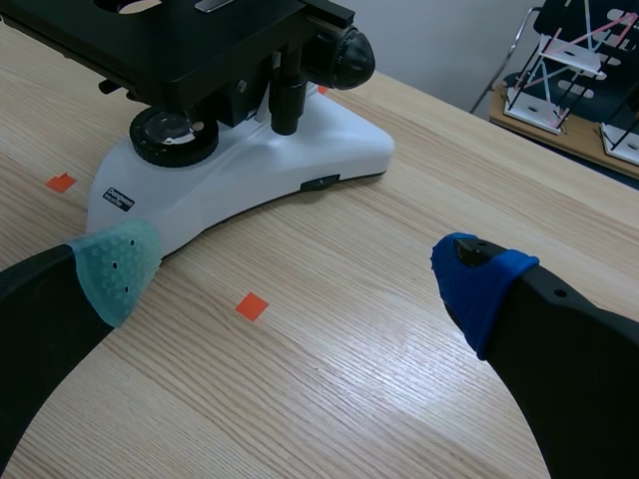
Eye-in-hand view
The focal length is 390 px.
Operator: Does the camera see pixel (532, 392) from a shorter distance than pixel (1, 170)? True or false?
Robot: true
Operator: Tell which is farther away: pixel (566, 344) or pixel (383, 31). Tell me briefly.
Robot: It would be pixel (383, 31).
Operator: I'd like to know the distance between pixel (383, 31) and pixel (520, 387). Tell me briefly.
Robot: It's about 1.328 m.
Operator: Quick one: depth of pixel (493, 418)? Tell me briefly.
Robot: Close to 0.293 m.
Operator: Is pixel (229, 205) or is pixel (520, 387) the farther one from the camera? Tell me briefly.
Robot: Pixel (229, 205) is further away.
Operator: Please determine how far apart pixel (566, 344) and pixel (532, 392) are. Tell me briefly.
Robot: Estimated: 0.017 m.
